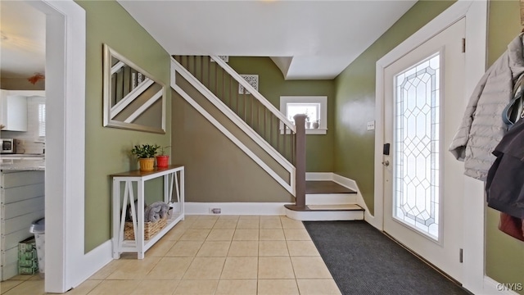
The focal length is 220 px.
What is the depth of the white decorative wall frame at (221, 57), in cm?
423.0
